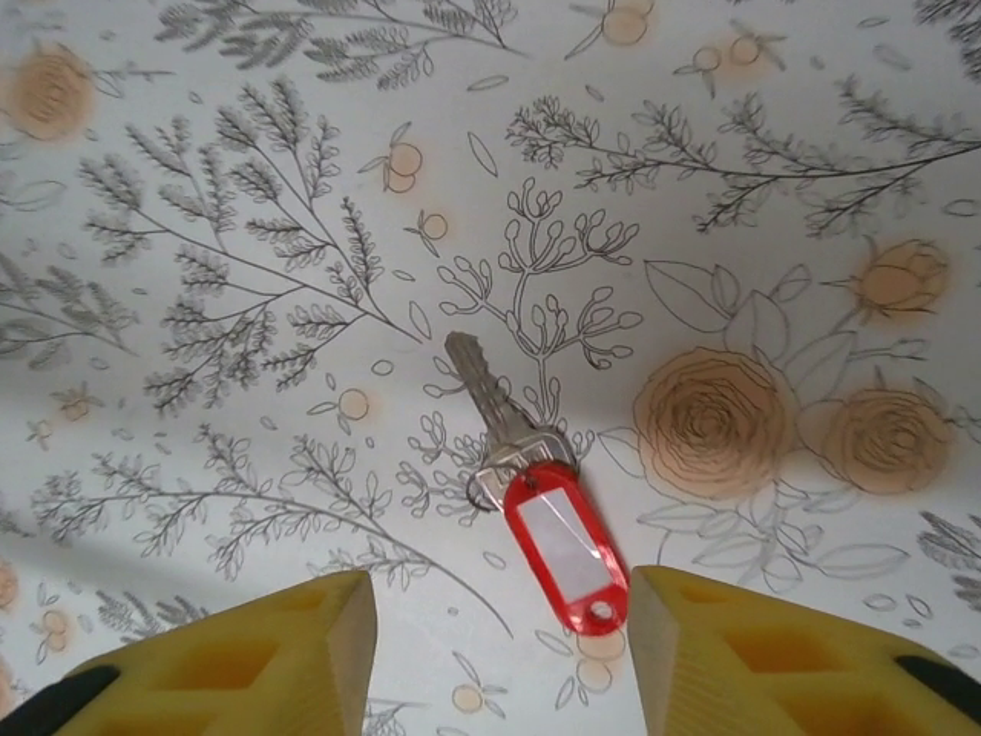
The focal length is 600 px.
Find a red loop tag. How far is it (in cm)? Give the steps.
Position in the image: (557, 528)
Edge pixels: (527, 469), (611, 631)
Apparent size = sqrt((611 - 527)^2 + (631 - 469)^2) = 182 px
Physical size ≈ 4.9 cm
Depth = focal length * physical size / apparent size = 600 * 4.9 / 182 = 16.2 cm
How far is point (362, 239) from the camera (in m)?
0.17
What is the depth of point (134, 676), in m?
0.06
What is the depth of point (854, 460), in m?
0.15
